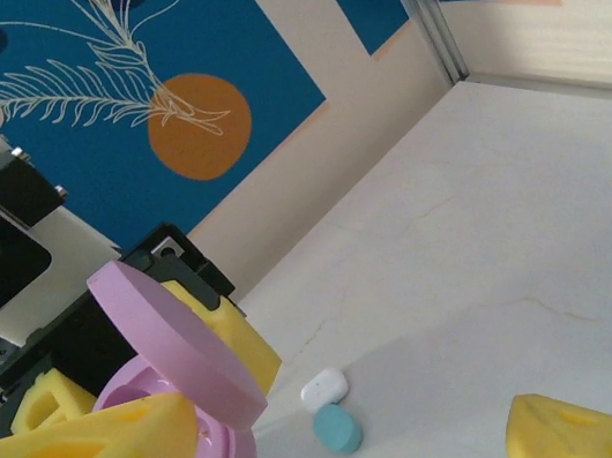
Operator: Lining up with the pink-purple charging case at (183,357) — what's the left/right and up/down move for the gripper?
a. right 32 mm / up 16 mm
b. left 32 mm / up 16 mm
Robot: b
